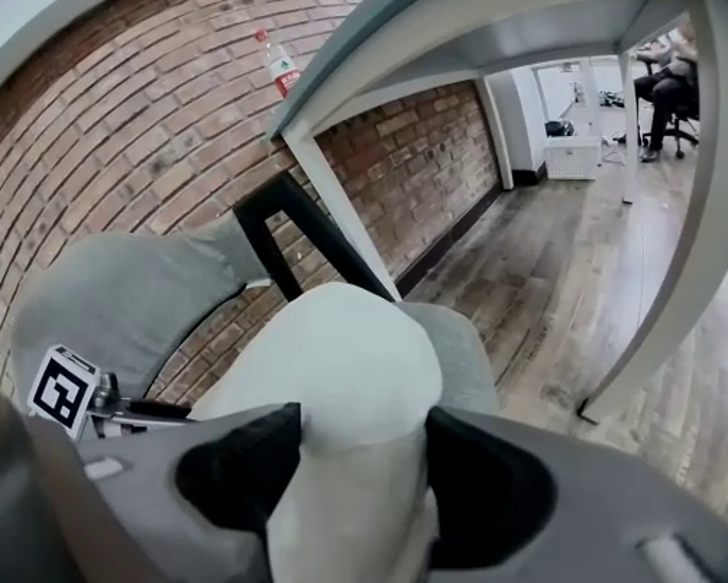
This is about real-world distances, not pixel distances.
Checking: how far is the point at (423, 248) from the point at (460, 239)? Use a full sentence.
A straight line from the point at (423, 248) to the point at (460, 239) would be 26.3 centimetres long.
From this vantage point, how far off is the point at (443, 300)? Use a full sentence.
By my estimate, the point at (443, 300) is 81.6 centimetres from the camera.
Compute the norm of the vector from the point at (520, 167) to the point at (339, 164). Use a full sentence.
Measured point to point, the point at (520, 167) and the point at (339, 164) are 118.6 centimetres apart.
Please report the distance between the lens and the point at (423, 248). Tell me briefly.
The point at (423, 248) sits 93.0 centimetres from the camera.
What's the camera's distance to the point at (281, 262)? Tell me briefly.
The point at (281, 262) sits 30.8 centimetres from the camera.
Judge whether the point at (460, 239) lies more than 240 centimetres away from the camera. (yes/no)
No
